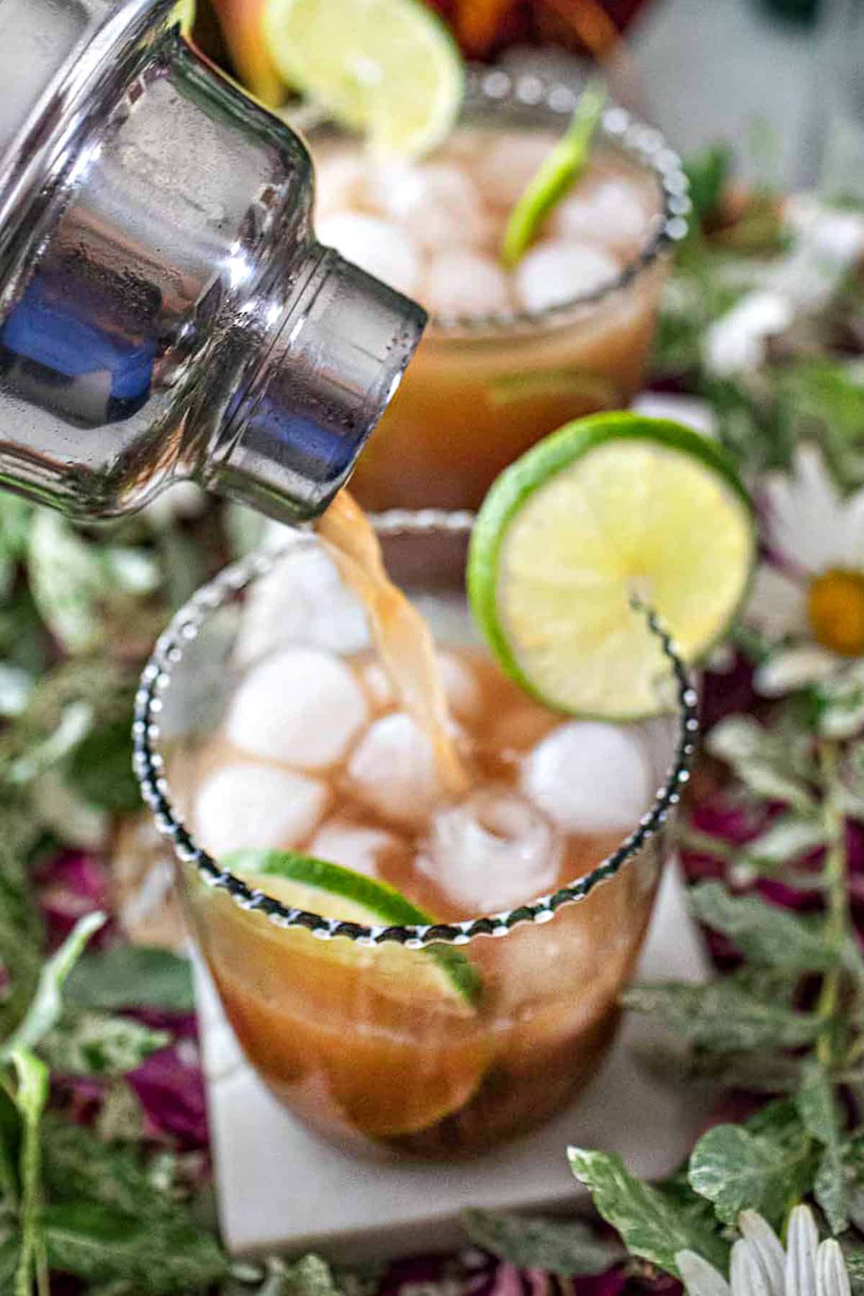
(1) check: width of the lime wedge at (608, 559) < 3 centimetres? Return a boolean.
Solution: false
(2) open gripper how much for the beaded glass rim at (315, 921)? Answer in cm. Round it. Don't use digits.
Solution: eight centimetres
(3) Teleop here, how wide is the second cocktail glass at (530, 310) so I can set the jaws? Answer in cm. Round it. Don't use digits.
Solution: nine centimetres
(4) Across, is the white marble coaster bigger than 20 centimetres? Return a boolean.
Solution: false
(5) Give me the depth of the ice cube at (298, 709). Answer in cm. Round it. Don't use digits.
Solution: forty centimetres
